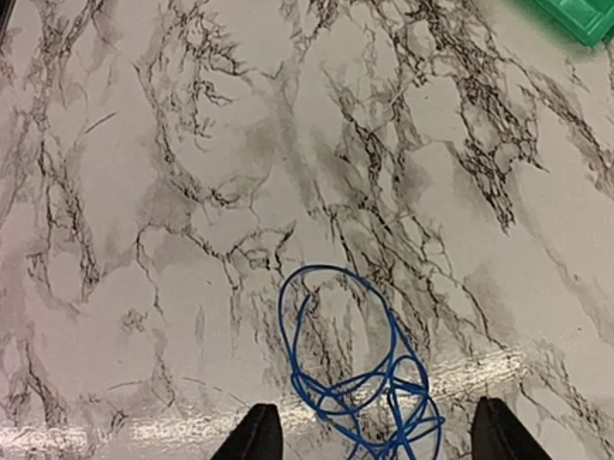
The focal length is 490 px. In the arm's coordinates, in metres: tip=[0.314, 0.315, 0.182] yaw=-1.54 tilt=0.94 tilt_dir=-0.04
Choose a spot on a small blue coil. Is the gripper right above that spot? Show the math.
Small blue coil: at (418, 419)
Where the gripper would land: (347, 419)
Offset right in the picture ~ 0.038 m
Offset up in the picture ~ -0.001 m
Picture right, in the arm's axes = (cos(yaw), sin(yaw)) = (cos(-1.54), sin(-1.54)) = (0.031, -1.000)
Picture up, in the arm's axes = (-sin(yaw), cos(yaw)) = (1.000, 0.031)
Move = offset right * picture right + offset up * picture up = 0.038 * (0.031, -1.000) + (-0.001) * (1.000, 0.031) = (0.000, -0.038) m
Goal = tip + move = (0.314, 0.315) + (0.000, -0.038) = (0.314, 0.277) m
Length of the move = sqrt(0.000**2 + (-0.038)**2) = 0.038 m
Lined up (within 0.02 m)? 0.038 >= 0.02, so no
